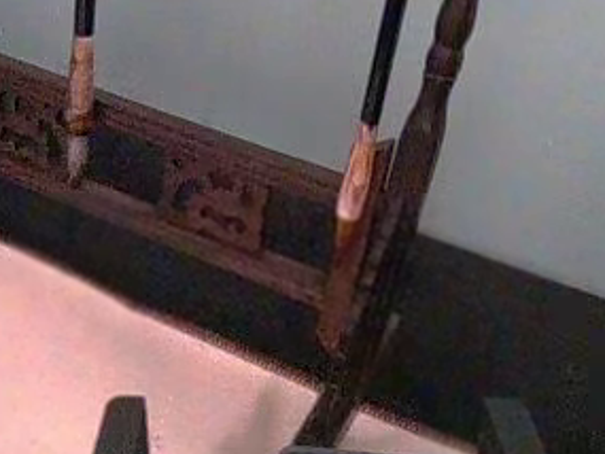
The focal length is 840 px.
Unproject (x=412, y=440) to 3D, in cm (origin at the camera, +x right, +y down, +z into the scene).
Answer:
(4.6, 8.9, 35.9)

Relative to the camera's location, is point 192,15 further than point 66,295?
Yes

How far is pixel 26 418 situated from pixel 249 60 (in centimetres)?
25.6

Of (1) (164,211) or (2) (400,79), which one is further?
(2) (400,79)

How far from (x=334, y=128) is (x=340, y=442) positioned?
209mm

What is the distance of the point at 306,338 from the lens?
40.8 cm

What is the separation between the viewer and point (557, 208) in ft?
1.533

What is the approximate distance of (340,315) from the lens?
1.042 ft

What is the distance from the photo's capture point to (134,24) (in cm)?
52.2

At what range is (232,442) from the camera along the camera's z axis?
1.119 ft

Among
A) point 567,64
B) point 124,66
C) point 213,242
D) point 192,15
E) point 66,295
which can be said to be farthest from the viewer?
point 124,66

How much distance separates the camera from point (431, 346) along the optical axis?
0.415 meters

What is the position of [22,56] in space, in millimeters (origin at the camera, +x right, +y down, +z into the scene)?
(-196, -120, 570)

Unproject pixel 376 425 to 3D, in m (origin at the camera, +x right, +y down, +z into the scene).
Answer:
(0.031, 0.083, 0.362)

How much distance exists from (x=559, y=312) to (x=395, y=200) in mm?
191

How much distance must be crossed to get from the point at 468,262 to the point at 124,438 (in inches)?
13.86

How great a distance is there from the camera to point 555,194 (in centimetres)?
46.4

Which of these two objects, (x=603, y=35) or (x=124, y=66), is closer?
(x=603, y=35)

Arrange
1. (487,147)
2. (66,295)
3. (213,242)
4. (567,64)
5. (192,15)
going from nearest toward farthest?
(213,242), (66,295), (567,64), (487,147), (192,15)

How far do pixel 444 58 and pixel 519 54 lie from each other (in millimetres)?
174

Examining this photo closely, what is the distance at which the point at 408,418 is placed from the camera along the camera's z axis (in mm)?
372

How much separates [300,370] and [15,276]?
5.70 inches

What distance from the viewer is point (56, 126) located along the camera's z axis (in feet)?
1.172
